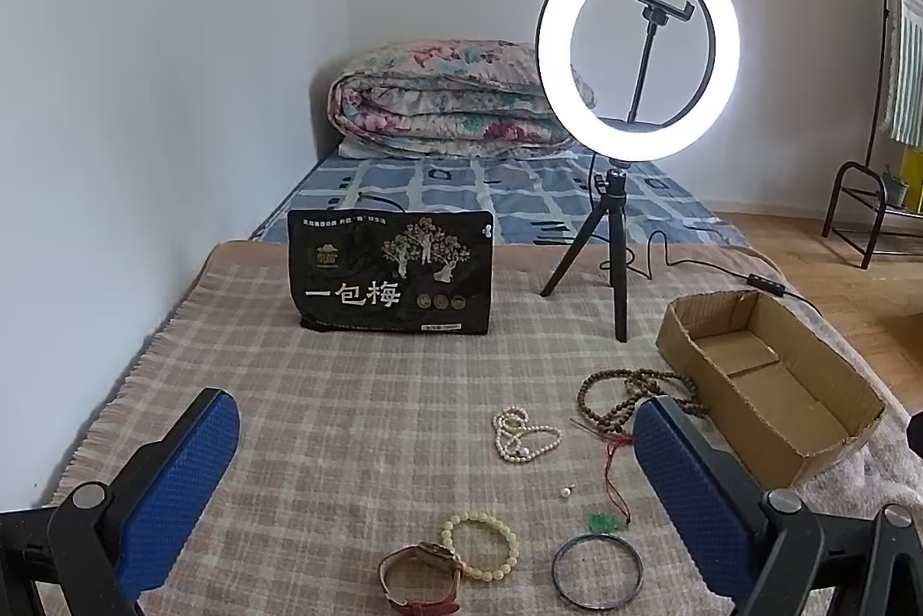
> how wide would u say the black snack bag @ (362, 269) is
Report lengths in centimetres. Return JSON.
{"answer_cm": 14.2}
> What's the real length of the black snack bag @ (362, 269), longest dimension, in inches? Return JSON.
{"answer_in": 9.2}
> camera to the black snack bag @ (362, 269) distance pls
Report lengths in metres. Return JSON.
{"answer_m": 0.550}
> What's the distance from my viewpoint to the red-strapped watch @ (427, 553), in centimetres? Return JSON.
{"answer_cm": 29.8}
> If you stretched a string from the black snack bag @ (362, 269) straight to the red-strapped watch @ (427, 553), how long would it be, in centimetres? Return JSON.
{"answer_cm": 33.1}
